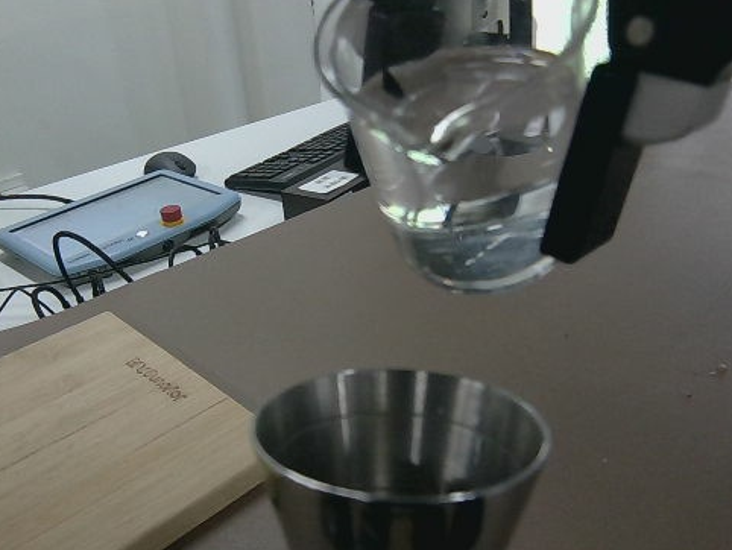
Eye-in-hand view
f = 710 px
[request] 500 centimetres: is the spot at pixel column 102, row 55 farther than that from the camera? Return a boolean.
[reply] False
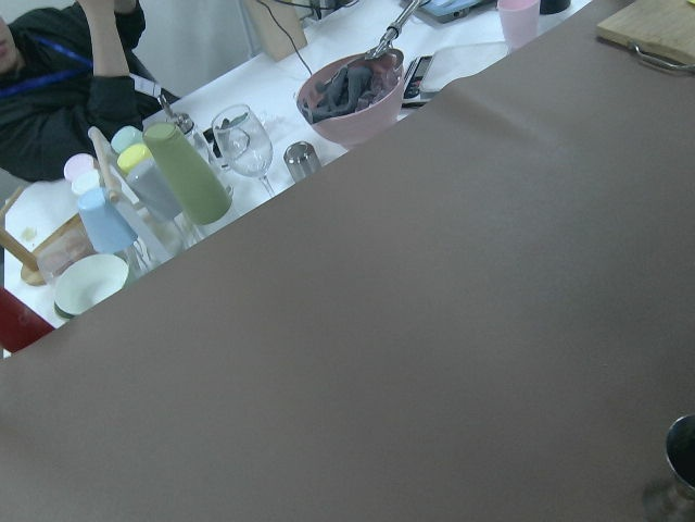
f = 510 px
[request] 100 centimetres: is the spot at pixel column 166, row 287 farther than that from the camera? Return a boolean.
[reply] False
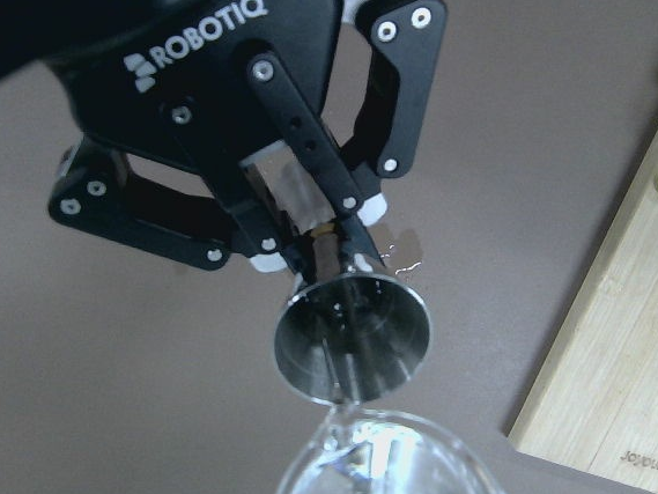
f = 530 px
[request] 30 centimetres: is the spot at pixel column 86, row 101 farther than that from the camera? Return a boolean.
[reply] False
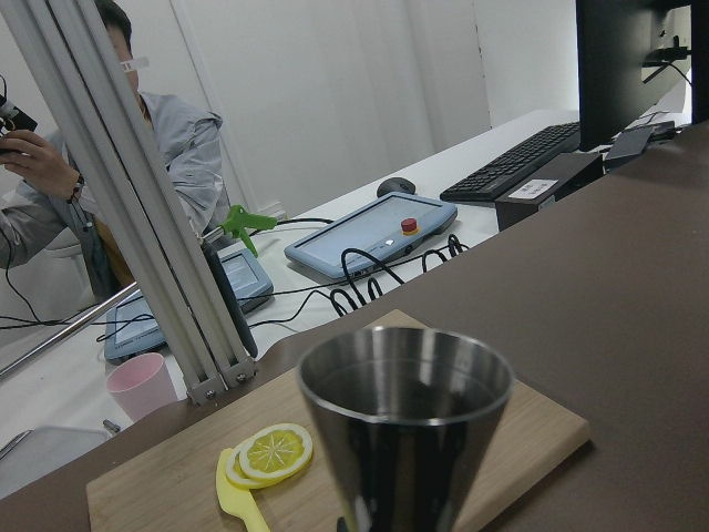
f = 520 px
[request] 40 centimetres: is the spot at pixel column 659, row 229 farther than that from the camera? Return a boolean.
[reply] True
